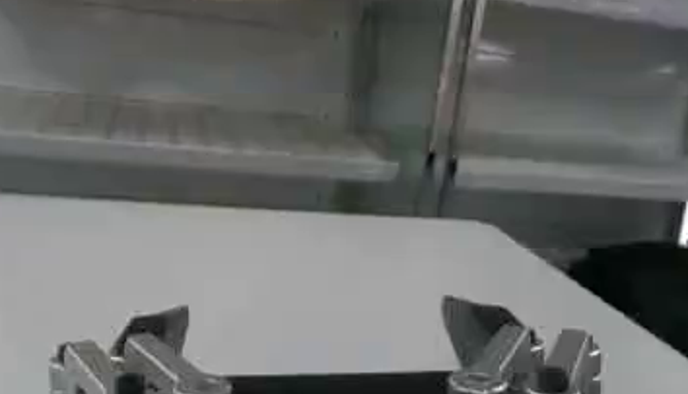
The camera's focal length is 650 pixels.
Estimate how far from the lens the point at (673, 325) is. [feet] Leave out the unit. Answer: 4.5
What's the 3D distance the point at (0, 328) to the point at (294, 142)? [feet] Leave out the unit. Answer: 3.2
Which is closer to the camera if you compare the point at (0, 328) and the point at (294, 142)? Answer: point at (0, 328)
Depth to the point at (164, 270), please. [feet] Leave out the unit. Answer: 1.5
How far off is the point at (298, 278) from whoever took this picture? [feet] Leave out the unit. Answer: 1.6
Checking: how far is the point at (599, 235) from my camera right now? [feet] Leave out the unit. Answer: 5.9
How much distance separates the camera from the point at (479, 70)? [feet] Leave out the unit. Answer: 5.3
